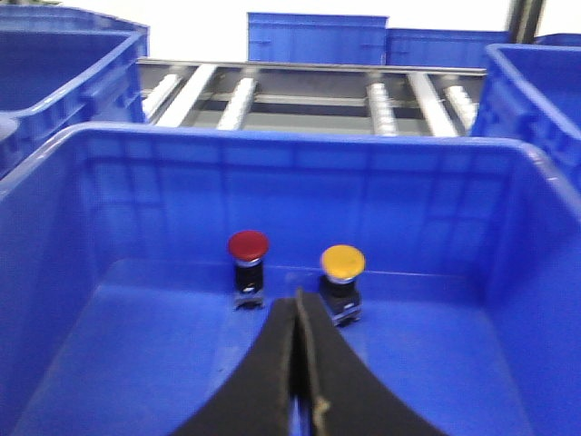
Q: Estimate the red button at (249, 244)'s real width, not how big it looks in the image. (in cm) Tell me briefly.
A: The breadth of the red button at (249, 244) is about 3.6 cm.
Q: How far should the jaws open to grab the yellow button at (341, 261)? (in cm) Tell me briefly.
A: For the yellow button at (341, 261), the width is 3.7 cm.
